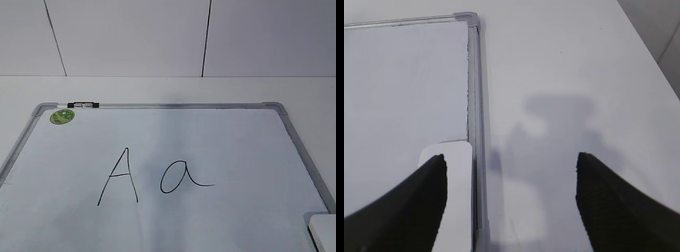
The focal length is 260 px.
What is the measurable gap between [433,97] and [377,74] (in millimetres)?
112

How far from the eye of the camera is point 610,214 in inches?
3.39

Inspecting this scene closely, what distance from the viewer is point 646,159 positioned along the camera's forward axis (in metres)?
0.33

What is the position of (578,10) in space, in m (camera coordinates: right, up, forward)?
(0.133, 0.216, 0.529)

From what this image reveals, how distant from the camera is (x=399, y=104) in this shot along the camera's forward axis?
388 millimetres

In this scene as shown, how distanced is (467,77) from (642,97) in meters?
0.27

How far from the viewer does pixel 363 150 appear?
13.48 inches

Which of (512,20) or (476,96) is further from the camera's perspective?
(512,20)

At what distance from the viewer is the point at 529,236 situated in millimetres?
284

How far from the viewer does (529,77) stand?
0.42 meters

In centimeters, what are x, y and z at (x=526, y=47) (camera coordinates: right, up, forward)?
(2.4, 12.4, 46.5)

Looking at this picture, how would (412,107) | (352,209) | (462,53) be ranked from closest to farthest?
(352,209), (412,107), (462,53)

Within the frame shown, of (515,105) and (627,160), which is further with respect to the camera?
(515,105)

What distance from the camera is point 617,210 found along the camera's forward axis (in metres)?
0.08

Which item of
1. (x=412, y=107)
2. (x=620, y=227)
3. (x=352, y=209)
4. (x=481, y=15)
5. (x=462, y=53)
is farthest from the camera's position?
(x=481, y=15)

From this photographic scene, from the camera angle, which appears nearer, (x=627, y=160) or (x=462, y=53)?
(x=627, y=160)

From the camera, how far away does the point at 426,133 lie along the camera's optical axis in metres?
0.36

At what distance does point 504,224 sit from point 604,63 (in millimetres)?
307

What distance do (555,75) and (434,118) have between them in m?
0.20

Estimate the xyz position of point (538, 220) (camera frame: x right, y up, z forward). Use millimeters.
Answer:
(29, -118, 293)

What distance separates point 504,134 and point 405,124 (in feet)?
0.47

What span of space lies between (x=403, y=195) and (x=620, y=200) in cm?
6.8

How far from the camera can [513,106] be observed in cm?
38.7
